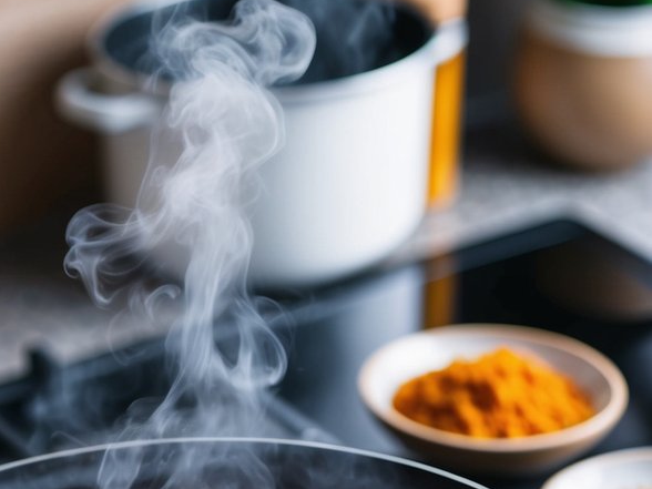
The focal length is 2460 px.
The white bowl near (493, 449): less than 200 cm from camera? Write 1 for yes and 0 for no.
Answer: 1
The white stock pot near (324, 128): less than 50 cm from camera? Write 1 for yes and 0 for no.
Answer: 0
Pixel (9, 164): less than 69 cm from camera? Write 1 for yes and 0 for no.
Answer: 0
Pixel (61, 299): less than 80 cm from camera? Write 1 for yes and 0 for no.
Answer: 0
